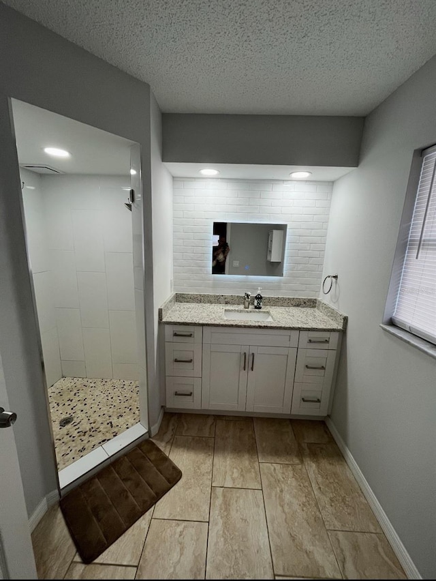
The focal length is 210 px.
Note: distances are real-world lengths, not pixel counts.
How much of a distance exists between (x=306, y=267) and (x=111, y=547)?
2.46 meters

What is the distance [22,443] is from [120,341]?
1.26m

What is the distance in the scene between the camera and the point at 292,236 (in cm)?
220

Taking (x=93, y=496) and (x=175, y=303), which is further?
(x=175, y=303)

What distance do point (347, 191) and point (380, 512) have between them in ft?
7.30

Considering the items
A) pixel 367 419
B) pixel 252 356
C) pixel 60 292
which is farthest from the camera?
pixel 60 292

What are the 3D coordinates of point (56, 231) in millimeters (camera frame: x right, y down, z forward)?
(-1611, -589, 2105)

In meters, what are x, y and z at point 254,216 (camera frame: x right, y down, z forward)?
(0.38, -0.77, 2.18)

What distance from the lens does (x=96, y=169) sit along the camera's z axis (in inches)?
72.7

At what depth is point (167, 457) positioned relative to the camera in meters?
1.57

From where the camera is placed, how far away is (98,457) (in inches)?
59.4

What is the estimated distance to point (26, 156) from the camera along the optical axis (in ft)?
5.07

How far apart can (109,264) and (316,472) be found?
250 centimetres

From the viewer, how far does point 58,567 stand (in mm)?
1021

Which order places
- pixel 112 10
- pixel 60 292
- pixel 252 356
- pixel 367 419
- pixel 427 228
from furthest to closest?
pixel 60 292, pixel 252 356, pixel 367 419, pixel 427 228, pixel 112 10

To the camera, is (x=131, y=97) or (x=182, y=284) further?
(x=182, y=284)

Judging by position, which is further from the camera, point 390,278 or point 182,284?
point 182,284

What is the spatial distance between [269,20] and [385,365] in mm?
1855

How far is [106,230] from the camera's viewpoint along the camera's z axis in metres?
2.12

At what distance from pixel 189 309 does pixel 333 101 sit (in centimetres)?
196

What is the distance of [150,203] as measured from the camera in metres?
1.45

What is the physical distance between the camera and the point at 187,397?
1.93 metres

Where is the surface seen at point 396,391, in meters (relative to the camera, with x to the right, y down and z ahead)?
(1.01, 0.57, 1.19)
